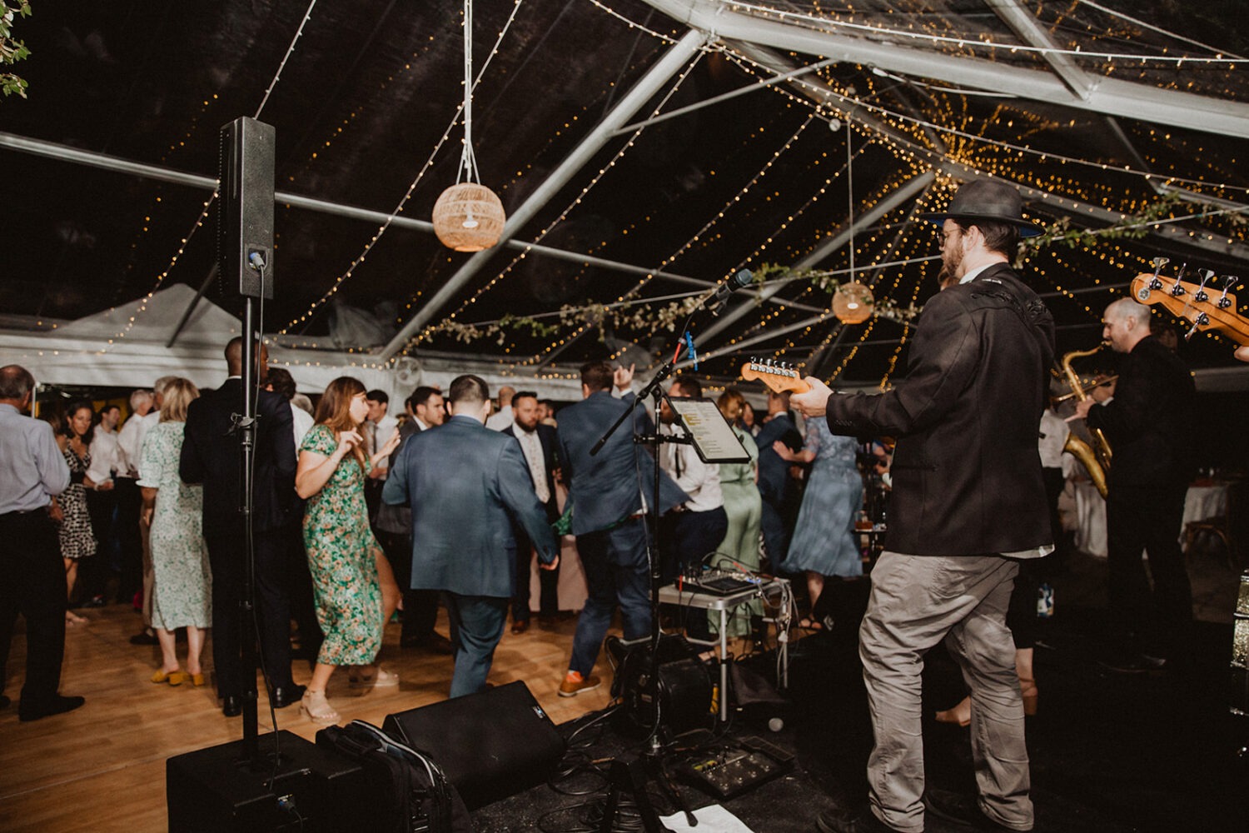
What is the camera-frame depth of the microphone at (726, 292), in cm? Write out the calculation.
Edge pixels: (708, 309), (750, 270)
Actual span across the view ≈ 19.7 cm
Span in the image = sqrt((750 - 708)^2 + (309 - 270)^2) = 57 px
Focal length ≈ 760 px
Distance from the camera = focal length * actual span / span in the image = 760 * 19.7 / 57 = 262.7 cm
